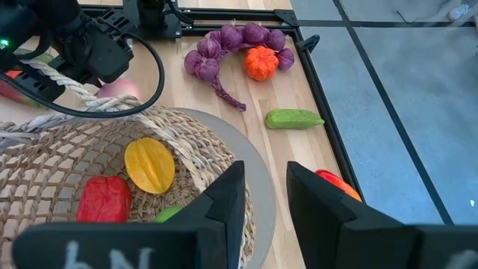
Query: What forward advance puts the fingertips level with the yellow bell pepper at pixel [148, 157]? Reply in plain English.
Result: 0.250m in the pointing direction.
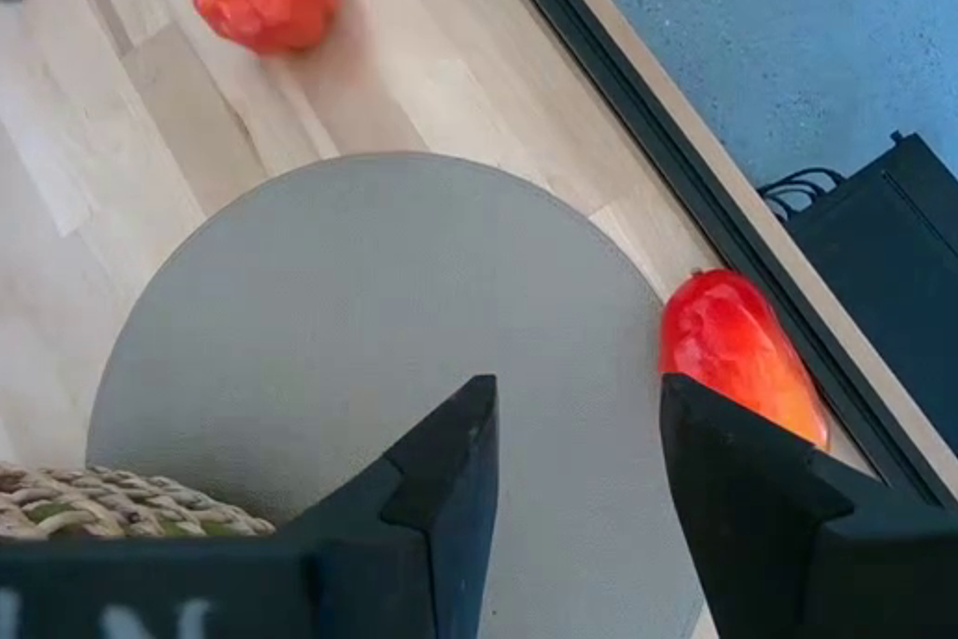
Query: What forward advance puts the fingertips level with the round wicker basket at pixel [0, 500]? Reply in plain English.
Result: 0.099m in the pointing direction.
